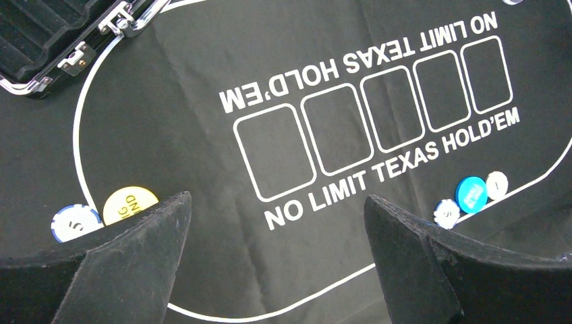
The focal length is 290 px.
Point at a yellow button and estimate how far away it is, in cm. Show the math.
Pixel: (131, 199)
Edges: (103, 213), (150, 191)
Size in the image = sqrt((150 - 103)^2 + (213 - 191)^2) = 52 px
Actual size ≈ 4.7 cm
Distance from the camera = focal length * actual size / size in the image = 290 * 4.7 / 52 = 26.2 cm
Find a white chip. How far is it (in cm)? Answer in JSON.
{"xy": [447, 210], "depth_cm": 38.0}
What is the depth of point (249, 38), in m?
0.31
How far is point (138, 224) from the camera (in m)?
0.10
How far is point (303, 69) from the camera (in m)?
0.32
